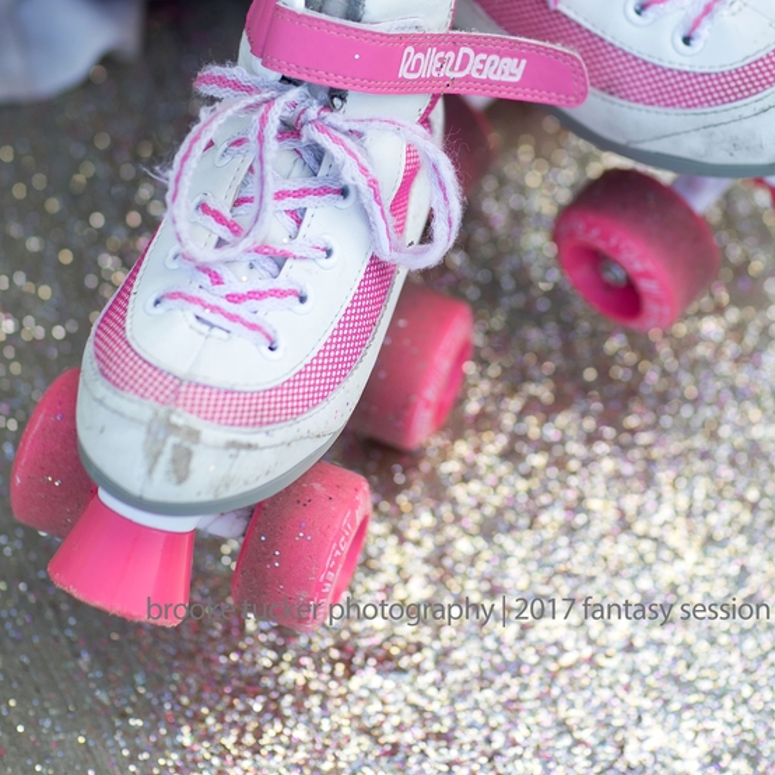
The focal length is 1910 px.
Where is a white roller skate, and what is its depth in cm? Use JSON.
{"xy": [277, 288], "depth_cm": 60.6}
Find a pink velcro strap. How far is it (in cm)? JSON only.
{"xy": [409, 58], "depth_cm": 61.3}
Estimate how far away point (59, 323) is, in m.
0.732
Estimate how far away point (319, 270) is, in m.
0.614
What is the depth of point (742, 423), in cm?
72.5
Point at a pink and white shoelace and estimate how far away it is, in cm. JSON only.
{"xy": [287, 197], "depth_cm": 61.6}
